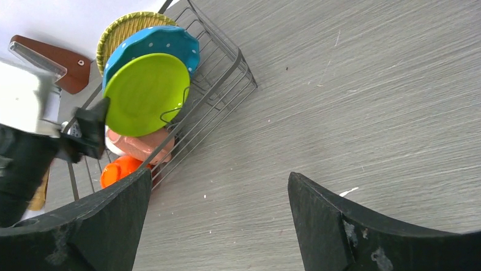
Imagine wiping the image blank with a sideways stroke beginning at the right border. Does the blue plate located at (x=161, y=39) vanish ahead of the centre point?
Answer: No.
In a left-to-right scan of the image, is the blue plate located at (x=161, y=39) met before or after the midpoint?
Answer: Before.
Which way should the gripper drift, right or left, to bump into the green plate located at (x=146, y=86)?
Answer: Left.
